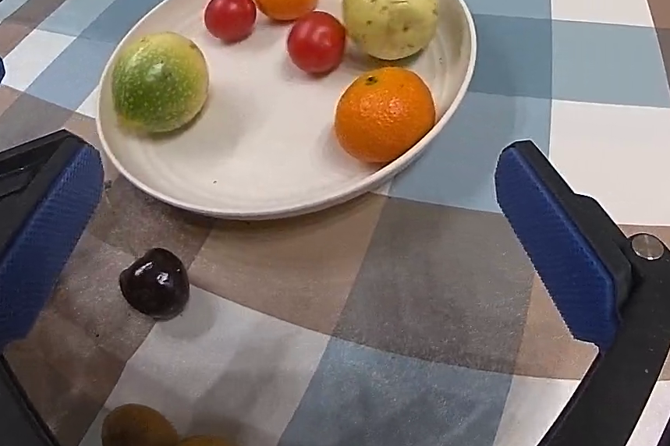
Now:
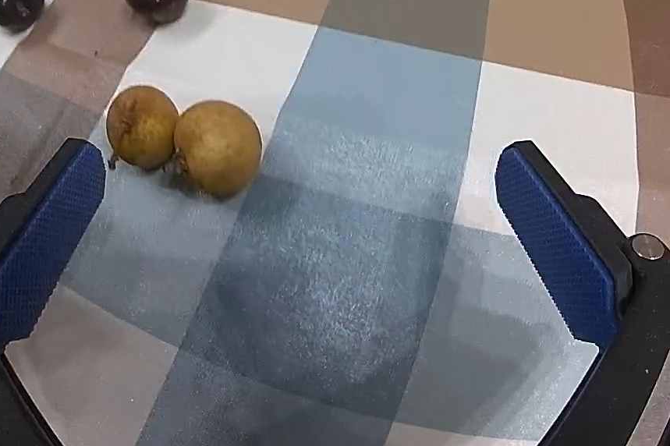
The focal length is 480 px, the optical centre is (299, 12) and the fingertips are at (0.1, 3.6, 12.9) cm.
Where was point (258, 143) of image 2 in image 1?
out of view
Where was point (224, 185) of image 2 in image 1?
out of view
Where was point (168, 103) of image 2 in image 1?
[162, 425]
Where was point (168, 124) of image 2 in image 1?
out of view
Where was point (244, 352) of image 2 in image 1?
out of view
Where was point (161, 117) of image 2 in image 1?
out of view
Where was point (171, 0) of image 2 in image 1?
[168, 301]
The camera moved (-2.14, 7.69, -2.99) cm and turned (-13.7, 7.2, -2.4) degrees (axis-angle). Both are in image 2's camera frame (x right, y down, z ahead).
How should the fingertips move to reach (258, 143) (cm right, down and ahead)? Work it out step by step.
Match in image 1: out of view, so can't triangulate
Depth by eye ≈ 15.6 cm
Right of the camera ≈ -1.4 cm
Down from the camera ≈ 4.4 cm
Offset = (right, down, depth) - fingertips = (-1.4, 4.4, 15.6) - (0.1, 3.6, 12.9) = (-1.5, 0.8, 2.7) cm
Between the fingers? no
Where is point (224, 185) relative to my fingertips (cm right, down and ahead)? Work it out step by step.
Match in image 1: out of view, so can't triangulate
Depth by eye ≈ 14.6 cm
Right of the camera ≈ -2.4 cm
Down from the camera ≈ 5.6 cm
Offset = (right, down, depth) - fingertips = (-2.4, 5.6, 14.6) - (0.1, 3.6, 12.9) = (-2.5, 2.0, 1.7) cm
Between the fingers? no
